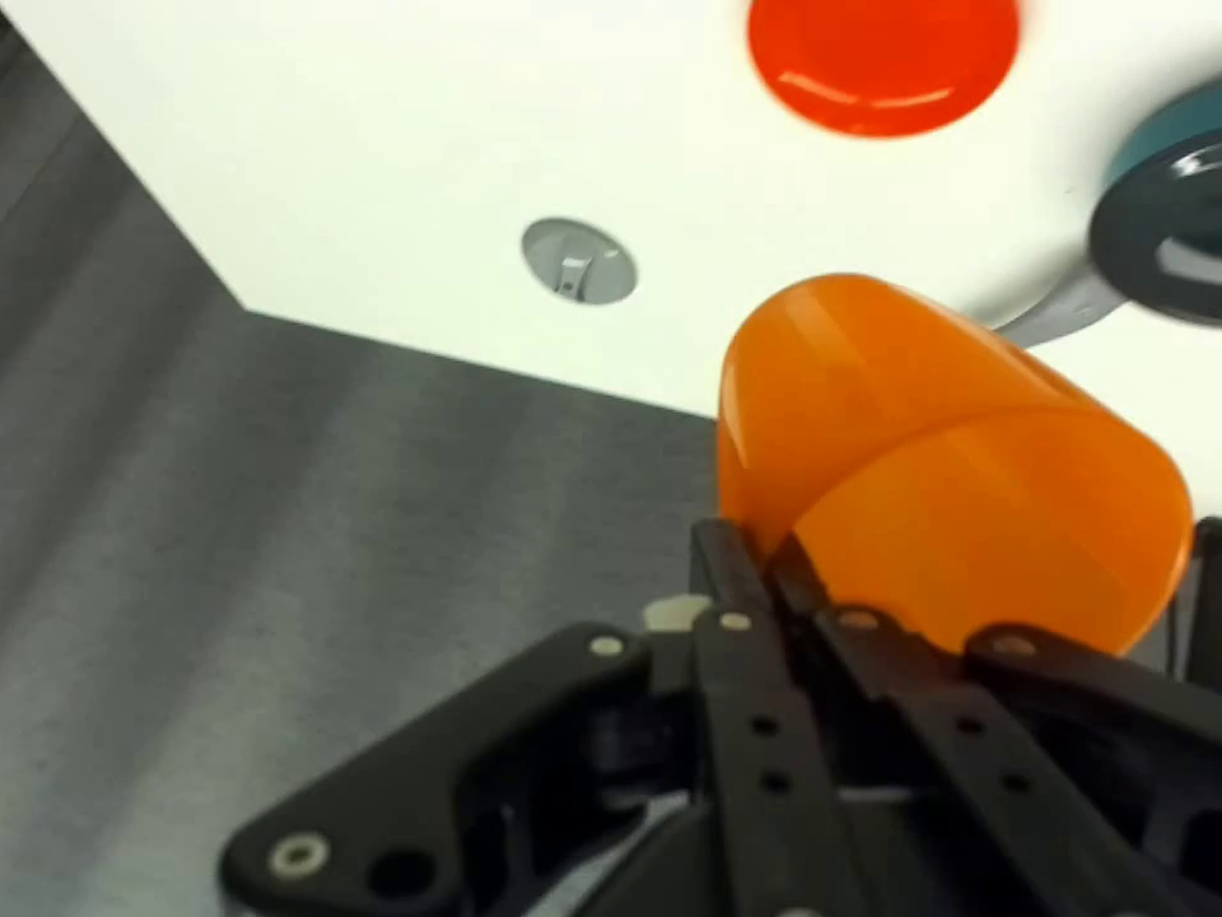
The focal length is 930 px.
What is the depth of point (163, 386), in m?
1.285
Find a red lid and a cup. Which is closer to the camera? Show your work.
Red lid: pixel (885, 65), depth ~ 34.8 cm
Cup: pixel (878, 368), depth ~ 16.0 cm
Depths: 16.0 < 34.8
Closer to the camera: cup
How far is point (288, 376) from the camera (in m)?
1.259
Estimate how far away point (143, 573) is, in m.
1.188
